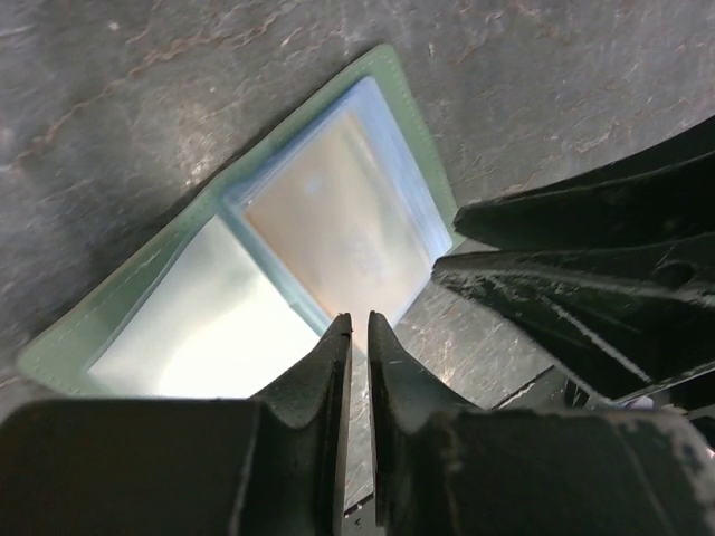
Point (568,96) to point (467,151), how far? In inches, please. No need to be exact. Best guess: 3 inches.
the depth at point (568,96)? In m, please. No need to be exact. The camera is 0.24 metres from point (568,96).
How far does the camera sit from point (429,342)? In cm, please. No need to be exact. Around 25 centimetres.
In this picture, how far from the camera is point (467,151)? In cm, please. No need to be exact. About 21 centimetres from the camera.
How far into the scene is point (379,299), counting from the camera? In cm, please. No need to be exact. Its depth is about 19 centimetres.
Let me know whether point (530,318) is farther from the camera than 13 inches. no
